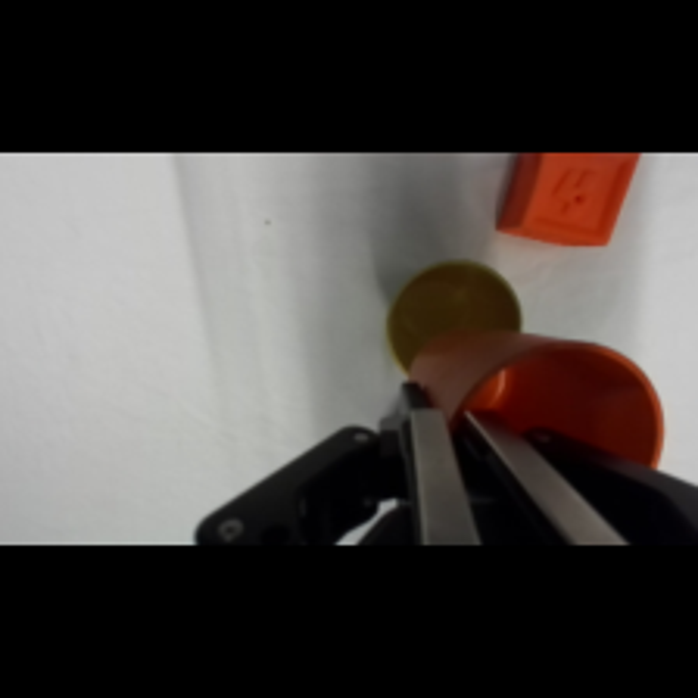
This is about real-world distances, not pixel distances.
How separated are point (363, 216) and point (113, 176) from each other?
0.20 meters

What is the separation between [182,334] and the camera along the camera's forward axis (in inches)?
12.60

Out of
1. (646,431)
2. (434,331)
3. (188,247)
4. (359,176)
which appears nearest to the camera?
(646,431)

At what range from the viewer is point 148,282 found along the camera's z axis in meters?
0.31

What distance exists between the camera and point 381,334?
0.31 meters

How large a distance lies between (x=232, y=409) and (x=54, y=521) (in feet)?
0.76

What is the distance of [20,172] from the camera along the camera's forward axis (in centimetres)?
29.9

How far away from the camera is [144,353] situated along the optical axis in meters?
0.33

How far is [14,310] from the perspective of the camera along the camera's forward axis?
0.33 m

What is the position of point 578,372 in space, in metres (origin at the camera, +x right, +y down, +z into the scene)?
(0.095, 0.008, 0.157)

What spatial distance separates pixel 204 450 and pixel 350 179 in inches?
10.43

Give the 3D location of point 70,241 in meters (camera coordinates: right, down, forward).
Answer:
(-0.230, -0.092, 0.309)

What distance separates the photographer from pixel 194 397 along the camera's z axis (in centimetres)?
33.3

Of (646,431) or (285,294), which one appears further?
(285,294)

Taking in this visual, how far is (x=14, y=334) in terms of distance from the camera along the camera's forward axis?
33.3 centimetres

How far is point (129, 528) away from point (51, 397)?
14.7 cm

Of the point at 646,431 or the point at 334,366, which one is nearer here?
the point at 646,431

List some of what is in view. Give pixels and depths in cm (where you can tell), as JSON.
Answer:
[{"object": "yellow cup", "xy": [453, 313], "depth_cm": 22.0}, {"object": "orange cup", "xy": [553, 397]}]
